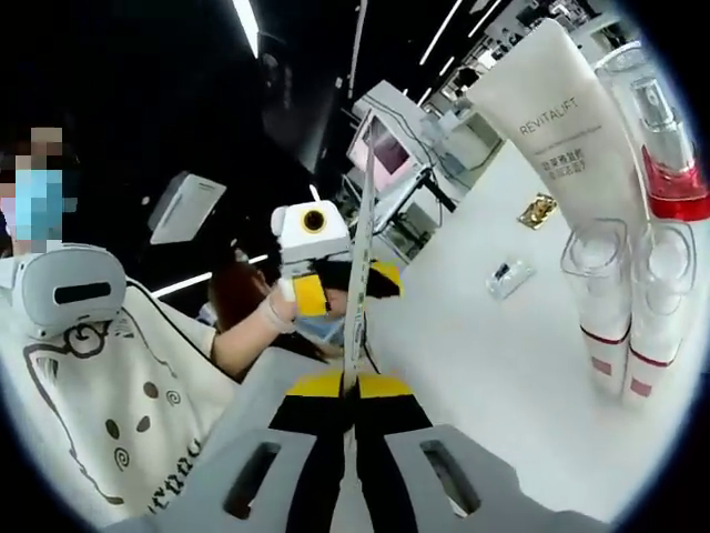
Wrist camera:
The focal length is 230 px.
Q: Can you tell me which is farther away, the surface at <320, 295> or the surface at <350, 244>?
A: The surface at <350, 244>.
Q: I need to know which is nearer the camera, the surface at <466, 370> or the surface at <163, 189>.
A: The surface at <466, 370>.
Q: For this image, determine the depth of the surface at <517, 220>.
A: 11.6 inches.
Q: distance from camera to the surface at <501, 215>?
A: 13.6 inches.
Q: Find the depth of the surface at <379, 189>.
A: 35.1 inches.
